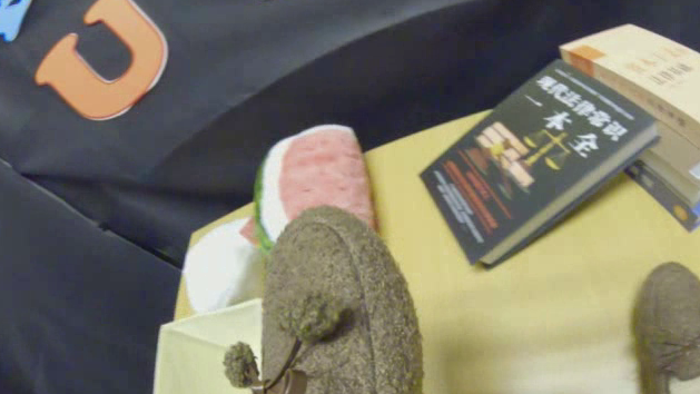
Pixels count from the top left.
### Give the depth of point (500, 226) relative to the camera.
353 millimetres

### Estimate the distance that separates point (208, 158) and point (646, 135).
770 millimetres

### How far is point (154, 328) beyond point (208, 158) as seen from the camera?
116 millimetres

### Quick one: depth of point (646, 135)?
261 millimetres

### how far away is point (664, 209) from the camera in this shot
305 millimetres

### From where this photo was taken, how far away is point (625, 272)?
290 millimetres

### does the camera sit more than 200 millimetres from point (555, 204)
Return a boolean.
true

